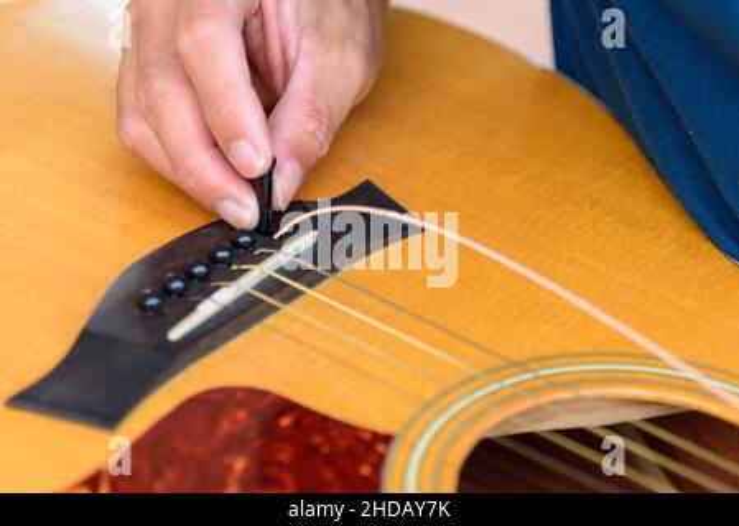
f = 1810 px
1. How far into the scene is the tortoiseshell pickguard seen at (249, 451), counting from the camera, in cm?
56.6 centimetres from the camera.
